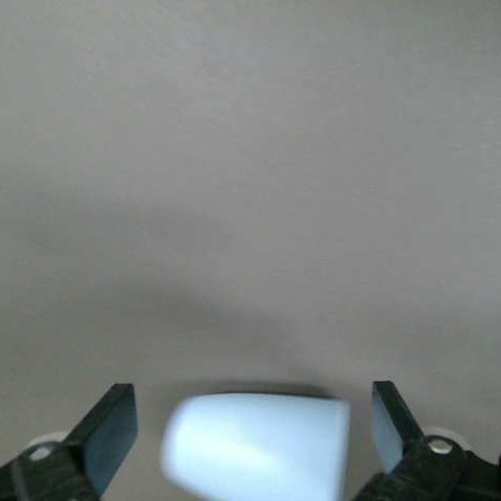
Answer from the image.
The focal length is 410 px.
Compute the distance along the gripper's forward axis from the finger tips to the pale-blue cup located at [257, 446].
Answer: About 6.6 centimetres
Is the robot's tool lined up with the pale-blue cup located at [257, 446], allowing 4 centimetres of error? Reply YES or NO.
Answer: NO
